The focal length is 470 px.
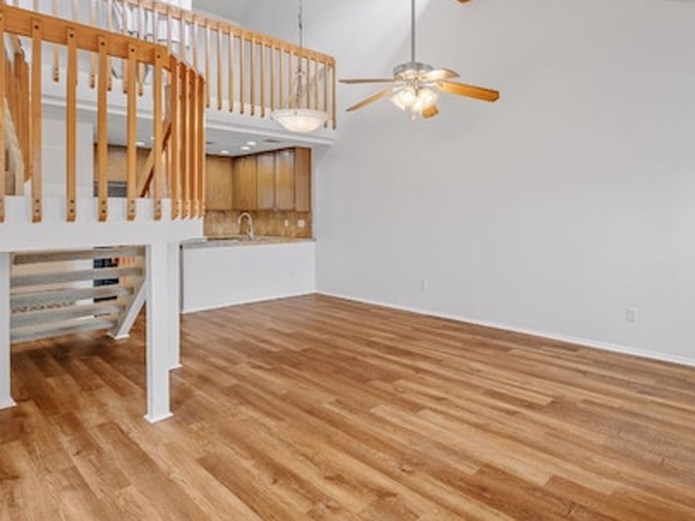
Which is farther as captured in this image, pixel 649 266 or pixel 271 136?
pixel 271 136

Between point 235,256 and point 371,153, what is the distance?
2262 millimetres

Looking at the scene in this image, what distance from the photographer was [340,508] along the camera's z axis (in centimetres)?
218

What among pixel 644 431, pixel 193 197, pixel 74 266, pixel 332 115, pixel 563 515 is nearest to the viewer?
pixel 563 515

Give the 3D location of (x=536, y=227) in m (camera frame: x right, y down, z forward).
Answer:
(1.93, -0.34, 4.59)

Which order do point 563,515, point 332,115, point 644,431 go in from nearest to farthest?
point 563,515
point 644,431
point 332,115

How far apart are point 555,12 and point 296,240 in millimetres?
4604

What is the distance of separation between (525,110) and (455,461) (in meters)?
3.53

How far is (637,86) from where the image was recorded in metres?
3.75

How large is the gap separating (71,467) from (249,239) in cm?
516

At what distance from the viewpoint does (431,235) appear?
5.67 meters

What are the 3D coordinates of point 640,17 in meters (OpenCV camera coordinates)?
(2.53, -2.10, 3.64)

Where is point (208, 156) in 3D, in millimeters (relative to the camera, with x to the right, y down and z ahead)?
(-2354, -1828, 8402)

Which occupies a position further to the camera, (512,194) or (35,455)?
(512,194)

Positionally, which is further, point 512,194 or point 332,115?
point 332,115

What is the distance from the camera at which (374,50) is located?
244 inches

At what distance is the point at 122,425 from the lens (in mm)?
3113

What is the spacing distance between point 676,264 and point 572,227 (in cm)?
94

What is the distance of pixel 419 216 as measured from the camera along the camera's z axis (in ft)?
19.0

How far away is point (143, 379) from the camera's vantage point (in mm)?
3929

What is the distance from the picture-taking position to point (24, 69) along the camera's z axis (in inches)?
150

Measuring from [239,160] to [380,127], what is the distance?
328 cm

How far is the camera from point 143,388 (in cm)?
375
